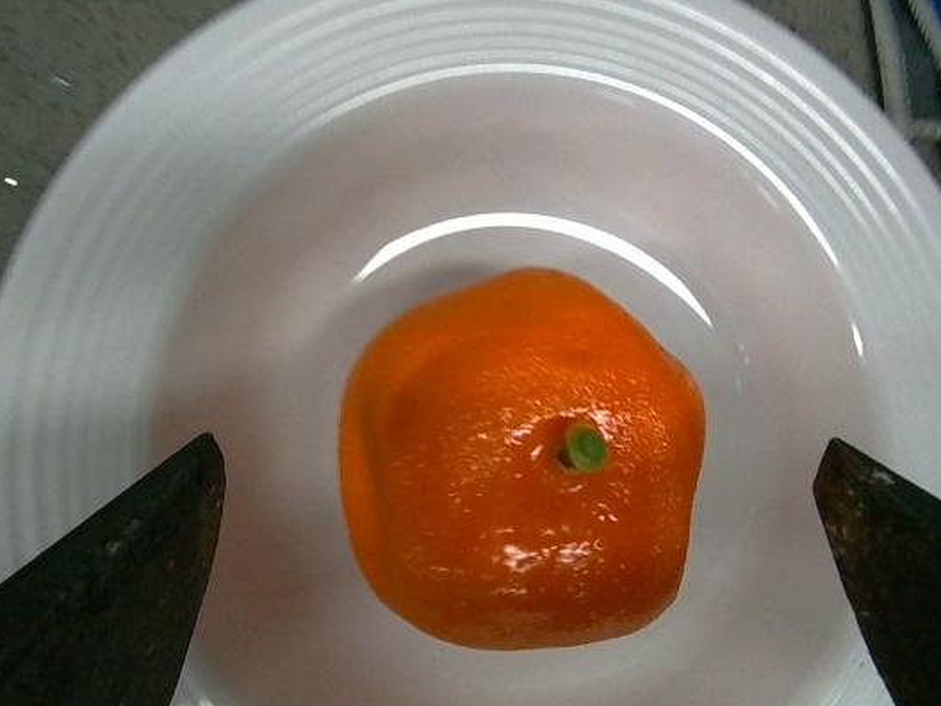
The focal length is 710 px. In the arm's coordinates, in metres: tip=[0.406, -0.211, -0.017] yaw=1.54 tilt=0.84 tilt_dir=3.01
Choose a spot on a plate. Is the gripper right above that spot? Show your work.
Plate: at (417, 120)
Spot straight below the gripper: (495, 477)
Gap right in the picture ≈ -0.014 m
Gap up in the picture ≈ 0.085 m
Picture right, in the arm's axes = (cos(yaw), sin(yaw)) = (cos(1.54), sin(1.54)) = (0.031, 1.000)
Picture up, in the arm's axes = (-sin(yaw), cos(yaw)) = (-1.000, 0.031)
Move = gap right * picture right + gap up * picture up = -0.014 * (0.031, 1.000) + 0.085 * (-1.000, 0.031) = (-0.085, -0.011) m
Goal = tip + move = (0.406, -0.211) + (-0.085, -0.011) = (0.321, -0.222) m
Length of the move = sqrt((-0.085)^2 + (-0.011)^2) = 0.086 m
Lined up (within 0.02 m)? 0.086 >= 0.02, so no
